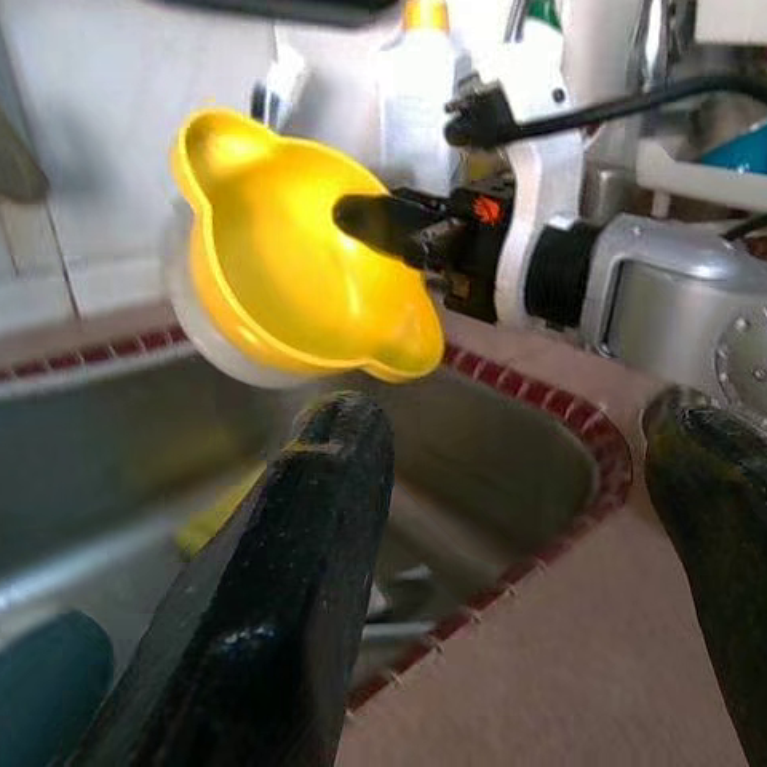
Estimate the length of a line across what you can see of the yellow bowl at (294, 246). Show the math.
Physical size: about 12.5 cm
Opposite edges: (242, 116), (343, 369)
Size in pixels = sqrt((343 - 242)^2 + (369 - 116)^2) = 272 px
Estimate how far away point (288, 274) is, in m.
0.330
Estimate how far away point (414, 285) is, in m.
0.349
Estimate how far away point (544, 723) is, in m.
0.198
